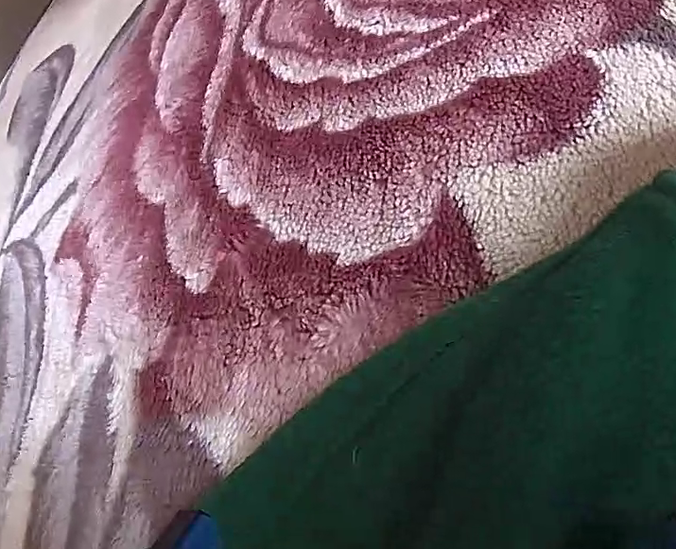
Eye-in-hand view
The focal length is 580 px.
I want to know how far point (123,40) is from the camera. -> around 19.2 inches
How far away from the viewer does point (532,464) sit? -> around 5.1 inches
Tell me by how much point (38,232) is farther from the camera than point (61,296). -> around 2.7 inches
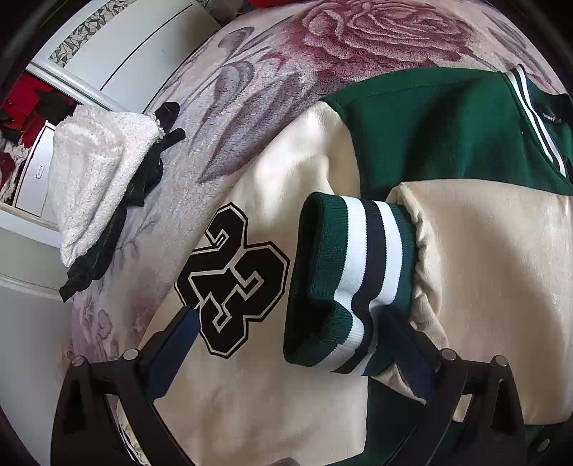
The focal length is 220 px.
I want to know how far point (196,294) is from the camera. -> around 7.5 inches
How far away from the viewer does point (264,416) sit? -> around 5.1 inches
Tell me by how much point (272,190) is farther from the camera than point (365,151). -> around 1.2 inches
